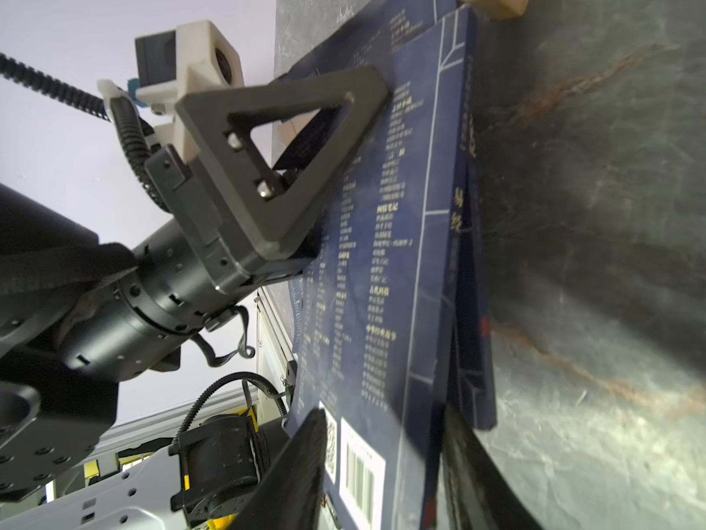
Comparing how far point (491, 215) and point (36, 128) are from the camera, the farther is point (36, 128).
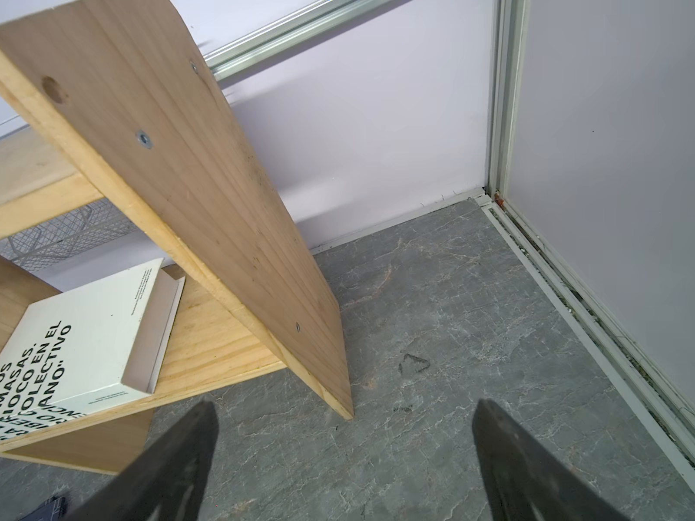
Comparing how far point (256, 396) and point (139, 61) are from the camera, the farther is point (256, 396).
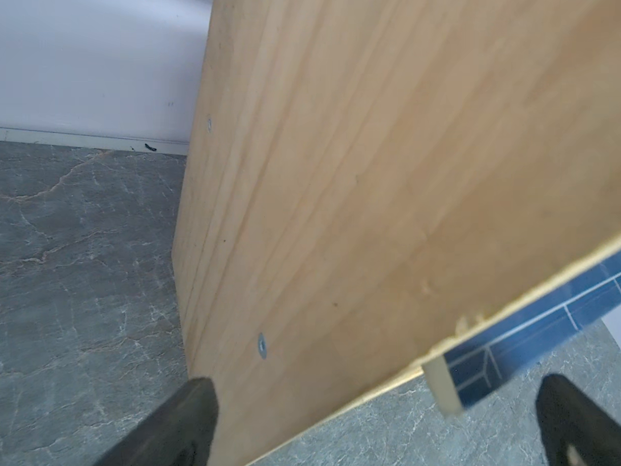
Comparing how far point (315, 94) and point (421, 153) are from the camera, the farther is point (315, 94).
